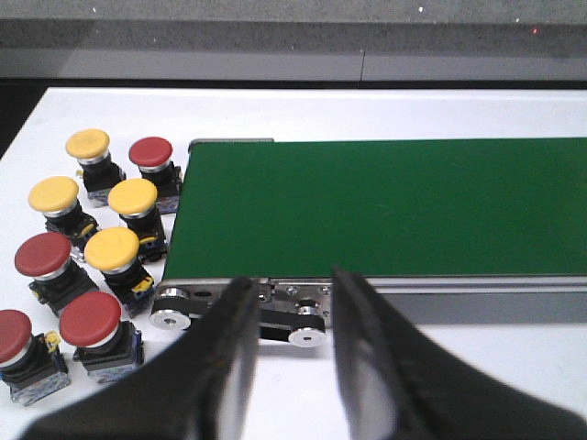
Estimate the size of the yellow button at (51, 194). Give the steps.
Real span ≈ 3.8 cm
Edges: (29, 194), (77, 194)
Span in the image = 77 - 29 = 48 px
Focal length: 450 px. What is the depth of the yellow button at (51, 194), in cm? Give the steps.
Depth = focal length · real span / span in the image = 450 · 3.8 / 48 = 35.6 cm
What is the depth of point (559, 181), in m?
0.382
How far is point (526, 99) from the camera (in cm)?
57.4
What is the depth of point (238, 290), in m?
0.104
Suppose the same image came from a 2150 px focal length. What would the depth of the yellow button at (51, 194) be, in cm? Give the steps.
Depth = focal length · real span / span in the image = 2150 · 3.8 / 48 = 170.2 cm
